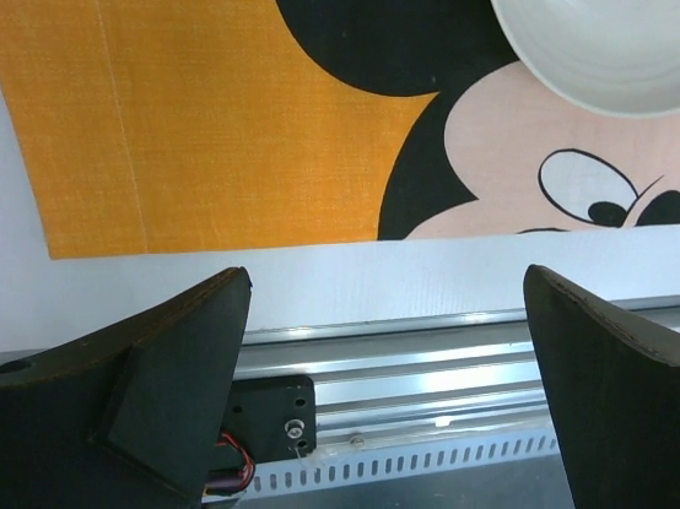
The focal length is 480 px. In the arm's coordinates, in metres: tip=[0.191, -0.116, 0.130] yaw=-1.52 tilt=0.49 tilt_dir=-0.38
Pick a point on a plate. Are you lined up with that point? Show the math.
Plate: pixel (638, 17)
Spot straight below the gripper: (339, 161)
Gap right in the picture ~ 0.157 m
Gap up in the picture ~ 0.069 m
Picture right, in the arm's axes = (cos(yaw), sin(yaw)) = (cos(-1.52), sin(-1.52)) = (0.051, -0.999)
Picture up, in the arm's axes = (-sin(yaw), cos(yaw)) = (0.999, 0.051)
Move = gap right * picture right + gap up * picture up = 0.157 * (0.051, -0.999) + 0.069 * (0.999, 0.051) = (0.077, -0.153) m
Goal = tip + move = (0.191, -0.116) + (0.077, -0.153) = (0.268, -0.269) m
Distance to move = sqrt(0.077**2 + (-0.153)**2) = 0.171 m
Lined up (within 0.02 m)? 0.171 >= 0.02, so no
